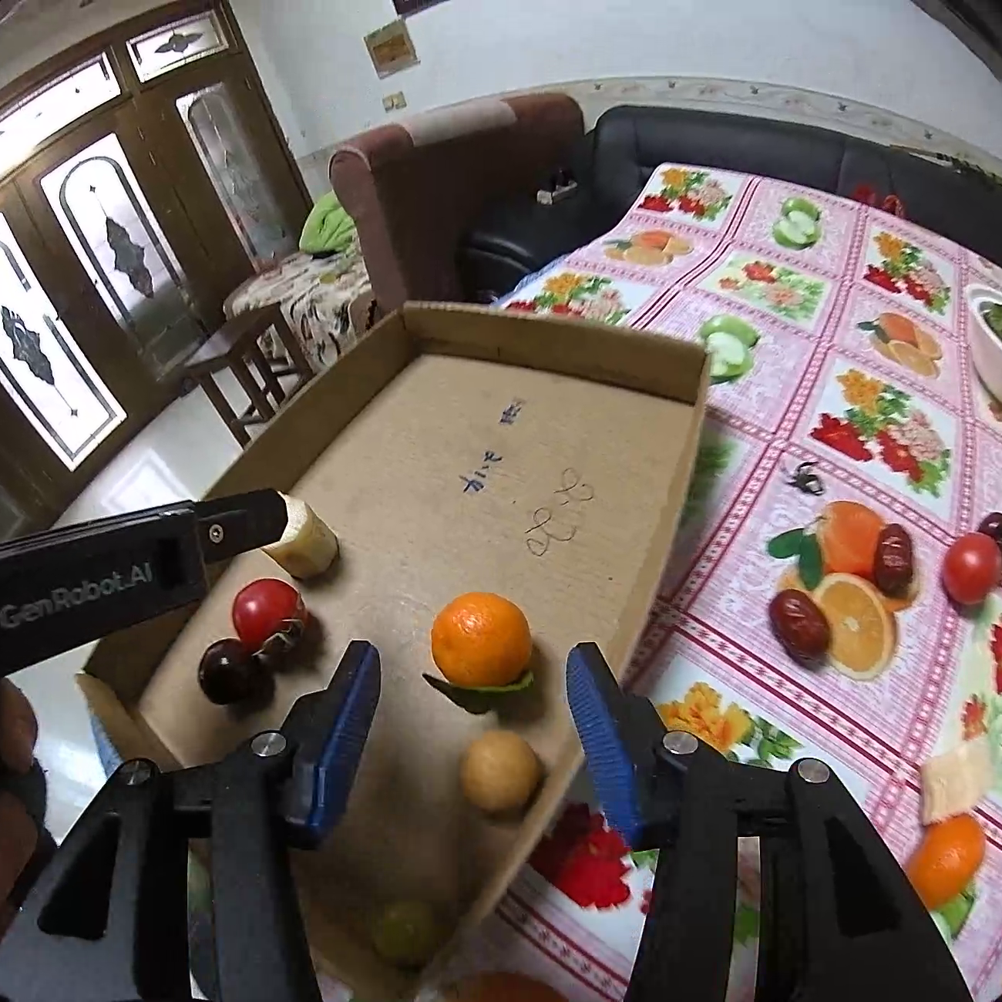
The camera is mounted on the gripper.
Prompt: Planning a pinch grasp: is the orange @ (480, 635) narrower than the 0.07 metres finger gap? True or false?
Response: true

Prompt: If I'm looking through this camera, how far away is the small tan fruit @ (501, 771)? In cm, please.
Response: 12.9 centimetres from the camera.

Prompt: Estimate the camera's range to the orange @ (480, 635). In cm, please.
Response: It's about 14.7 centimetres away.

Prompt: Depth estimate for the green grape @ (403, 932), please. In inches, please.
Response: Roughly 4.1 inches.

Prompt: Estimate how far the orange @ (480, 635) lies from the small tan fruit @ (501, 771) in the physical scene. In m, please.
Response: Straight line: 0.043 metres.

